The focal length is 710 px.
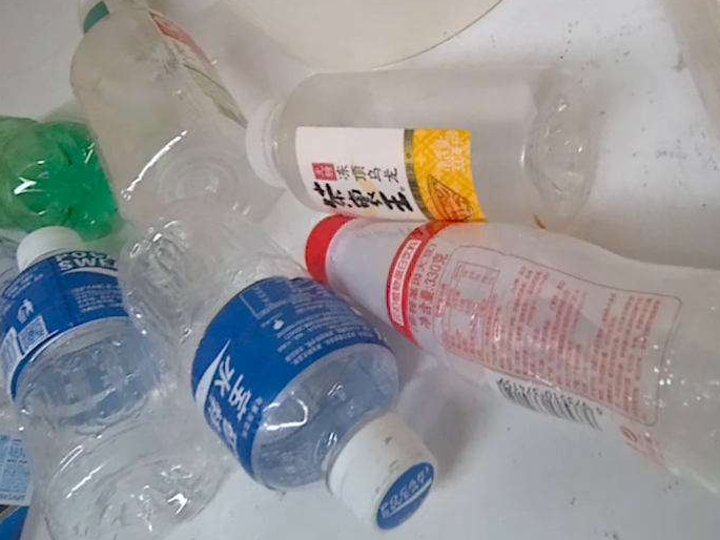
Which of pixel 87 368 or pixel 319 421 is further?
pixel 87 368

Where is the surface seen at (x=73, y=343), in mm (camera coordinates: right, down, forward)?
(-114, 27, 332)

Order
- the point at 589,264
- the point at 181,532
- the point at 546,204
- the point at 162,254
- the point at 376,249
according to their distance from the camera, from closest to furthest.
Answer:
1. the point at 589,264
2. the point at 546,204
3. the point at 376,249
4. the point at 162,254
5. the point at 181,532

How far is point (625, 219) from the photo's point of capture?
25.6cm

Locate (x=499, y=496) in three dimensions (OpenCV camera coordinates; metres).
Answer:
(0.052, 0.075, 0.254)

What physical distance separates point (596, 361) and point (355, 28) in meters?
0.206

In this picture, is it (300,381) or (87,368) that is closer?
(300,381)

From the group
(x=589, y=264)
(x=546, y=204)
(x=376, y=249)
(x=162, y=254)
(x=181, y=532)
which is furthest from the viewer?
(x=181, y=532)

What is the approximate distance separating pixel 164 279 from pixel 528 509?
0.539 ft

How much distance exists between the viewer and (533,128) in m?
0.232

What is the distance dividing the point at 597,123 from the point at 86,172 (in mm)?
274

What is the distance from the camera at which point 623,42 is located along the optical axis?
28.0 centimetres

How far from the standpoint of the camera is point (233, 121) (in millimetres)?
341

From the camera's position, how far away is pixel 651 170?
255mm

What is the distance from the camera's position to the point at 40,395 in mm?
326

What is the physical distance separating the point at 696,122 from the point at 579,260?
0.092m

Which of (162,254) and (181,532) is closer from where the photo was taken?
(162,254)

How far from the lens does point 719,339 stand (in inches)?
6.44

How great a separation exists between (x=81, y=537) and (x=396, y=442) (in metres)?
0.138

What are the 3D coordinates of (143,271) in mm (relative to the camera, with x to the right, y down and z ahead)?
(-83, -1, 315)

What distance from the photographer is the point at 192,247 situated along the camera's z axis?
12.13 inches

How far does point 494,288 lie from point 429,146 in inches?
2.41

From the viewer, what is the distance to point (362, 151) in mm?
273
